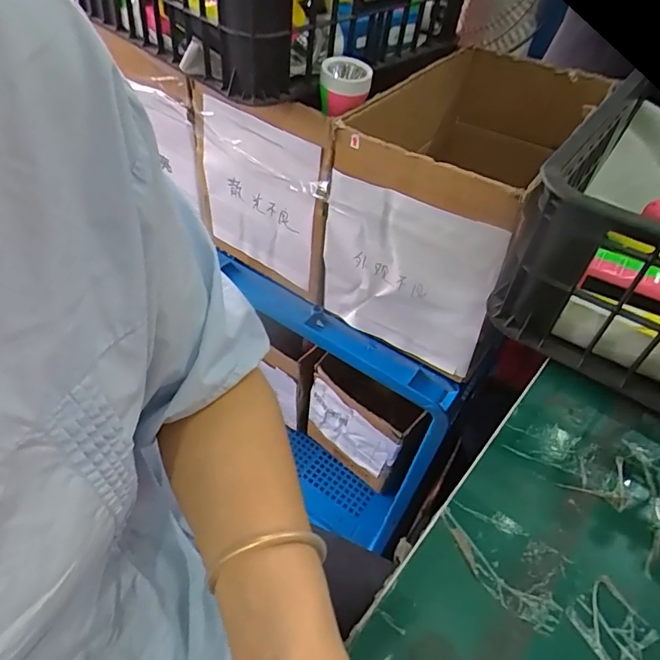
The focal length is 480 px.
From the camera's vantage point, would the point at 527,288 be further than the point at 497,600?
Yes

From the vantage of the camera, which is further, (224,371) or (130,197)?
(224,371)

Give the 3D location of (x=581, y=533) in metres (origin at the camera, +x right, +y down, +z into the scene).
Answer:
(0.155, 0.125, 0.298)

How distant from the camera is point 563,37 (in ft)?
2.80

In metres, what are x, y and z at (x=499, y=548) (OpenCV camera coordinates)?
(0.102, 0.131, 0.290)

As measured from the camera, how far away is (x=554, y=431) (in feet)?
1.14

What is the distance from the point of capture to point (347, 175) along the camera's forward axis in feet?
1.66

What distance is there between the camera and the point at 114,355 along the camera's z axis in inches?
8.10

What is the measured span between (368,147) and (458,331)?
0.22 m

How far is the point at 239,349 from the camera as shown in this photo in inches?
11.83

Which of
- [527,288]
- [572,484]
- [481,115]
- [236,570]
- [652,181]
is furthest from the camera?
[481,115]

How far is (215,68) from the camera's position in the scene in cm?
50.1

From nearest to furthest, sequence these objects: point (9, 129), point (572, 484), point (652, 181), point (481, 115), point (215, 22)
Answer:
1. point (9, 129)
2. point (572, 484)
3. point (215, 22)
4. point (652, 181)
5. point (481, 115)

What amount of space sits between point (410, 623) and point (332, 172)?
41.9 centimetres

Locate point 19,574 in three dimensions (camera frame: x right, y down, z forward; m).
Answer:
(-0.124, 0.098, 0.193)

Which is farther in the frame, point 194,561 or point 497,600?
point 194,561

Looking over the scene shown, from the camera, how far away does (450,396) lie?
1.974ft

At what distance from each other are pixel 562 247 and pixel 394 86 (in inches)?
12.16

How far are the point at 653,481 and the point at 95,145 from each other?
14.87 inches

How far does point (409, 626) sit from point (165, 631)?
17.7cm

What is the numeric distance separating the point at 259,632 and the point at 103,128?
0.688ft

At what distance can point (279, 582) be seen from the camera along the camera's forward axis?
8.46 inches

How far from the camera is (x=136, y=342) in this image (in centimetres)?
21.4
